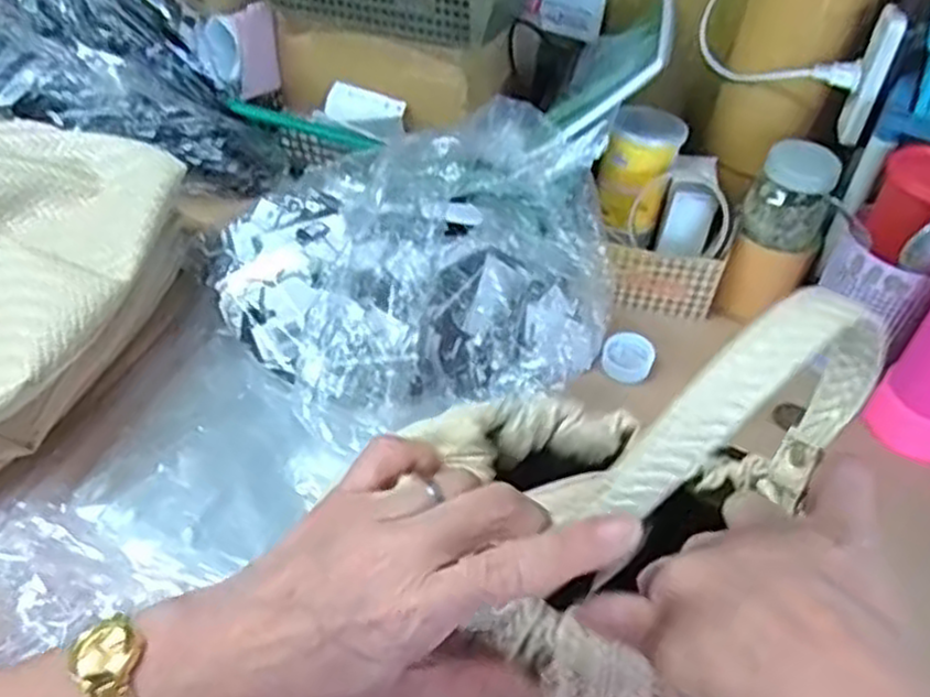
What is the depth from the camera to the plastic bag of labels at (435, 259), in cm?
61.7
